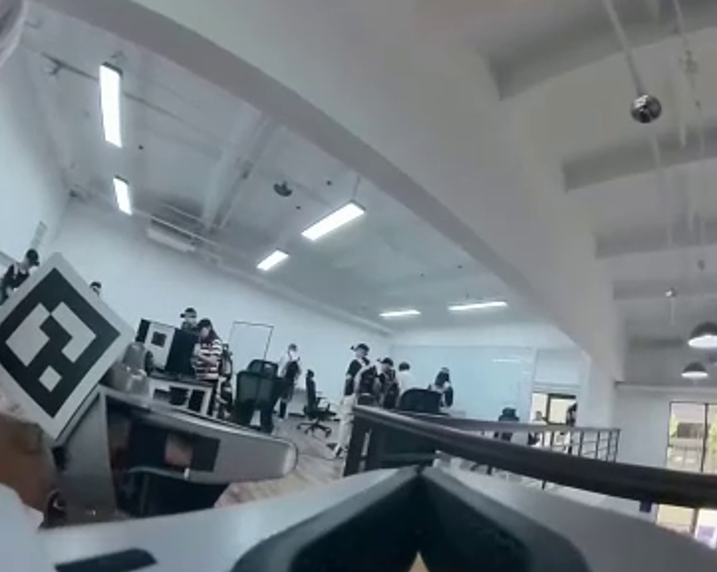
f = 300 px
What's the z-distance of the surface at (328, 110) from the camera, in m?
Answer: 1.264 m
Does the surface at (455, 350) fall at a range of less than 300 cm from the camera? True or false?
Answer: false
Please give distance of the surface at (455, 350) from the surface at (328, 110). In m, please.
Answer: 4.843 m
